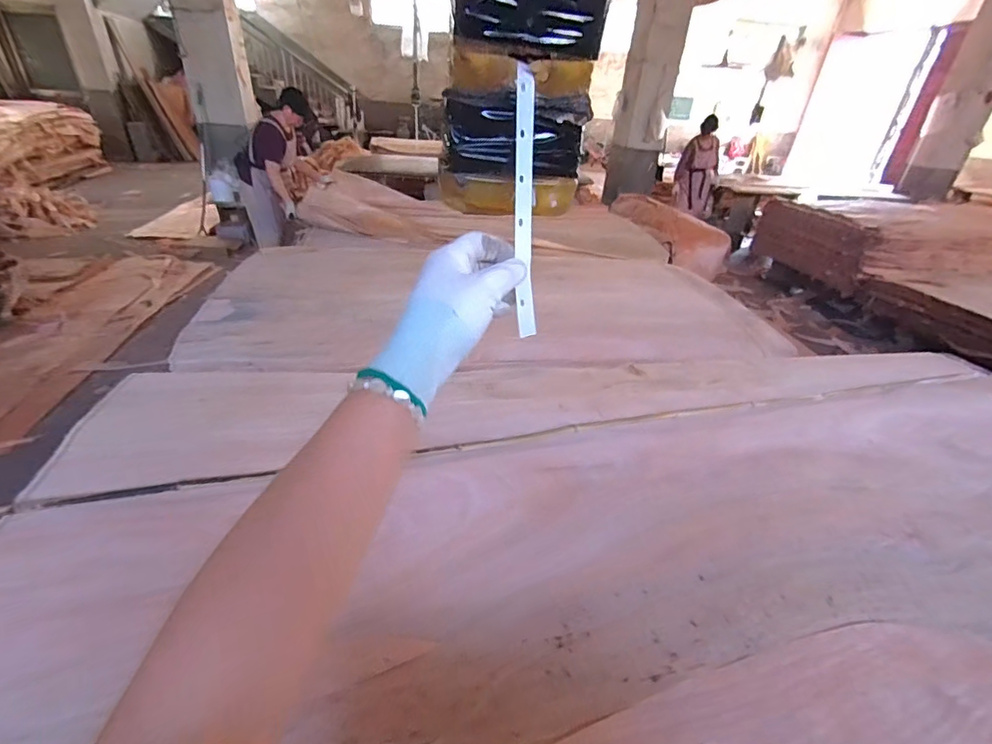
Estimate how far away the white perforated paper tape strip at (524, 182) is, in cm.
36.6
